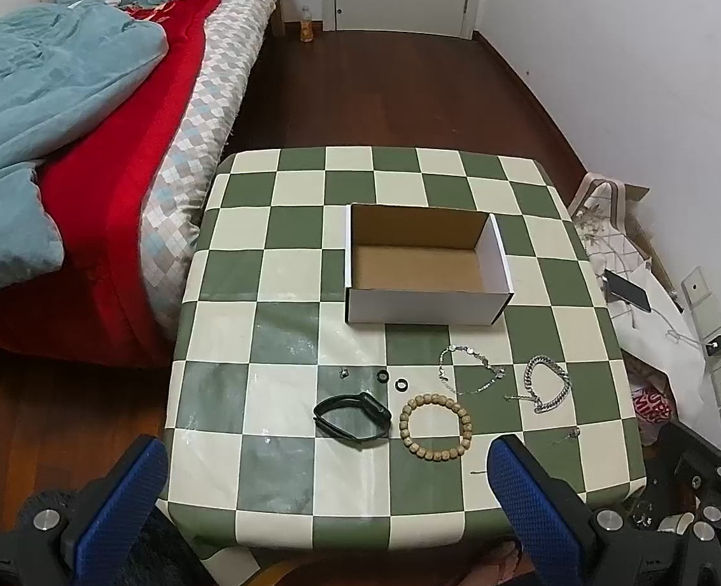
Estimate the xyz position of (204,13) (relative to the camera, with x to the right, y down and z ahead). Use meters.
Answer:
(-0.485, -0.949, 0.979)

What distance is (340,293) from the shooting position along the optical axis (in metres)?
0.463

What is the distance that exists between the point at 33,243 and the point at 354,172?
48.6 cm

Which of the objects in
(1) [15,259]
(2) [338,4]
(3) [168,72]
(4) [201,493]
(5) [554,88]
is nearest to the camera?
(4) [201,493]

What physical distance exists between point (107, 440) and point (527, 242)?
948mm

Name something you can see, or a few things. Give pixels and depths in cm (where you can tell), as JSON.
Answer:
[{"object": "thick silver chain bracelet", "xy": [548, 385]}, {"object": "thin silver chain", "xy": [469, 370]}, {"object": "empty white cardboard box", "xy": [427, 308], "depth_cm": 41.5}, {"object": "green-and-cream checkered table", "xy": [259, 483], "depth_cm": 33.9}, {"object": "black smart band", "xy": [352, 416]}, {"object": "blue duvet", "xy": [4, 158]}]

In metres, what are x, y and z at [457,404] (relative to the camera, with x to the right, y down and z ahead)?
(0.104, 0.115, 0.393)

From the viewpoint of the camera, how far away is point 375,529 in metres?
0.322

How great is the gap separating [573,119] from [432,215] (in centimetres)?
126.2

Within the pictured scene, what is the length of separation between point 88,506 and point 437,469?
1.154ft

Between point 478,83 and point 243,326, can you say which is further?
point 478,83

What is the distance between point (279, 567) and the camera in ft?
1.285

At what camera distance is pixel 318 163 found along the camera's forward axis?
0.592 metres

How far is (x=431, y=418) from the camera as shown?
1.269 feet

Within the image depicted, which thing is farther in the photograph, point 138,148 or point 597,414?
point 138,148

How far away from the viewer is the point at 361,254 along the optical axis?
493mm

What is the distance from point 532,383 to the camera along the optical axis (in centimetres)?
41.3

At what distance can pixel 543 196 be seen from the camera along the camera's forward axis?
0.587m
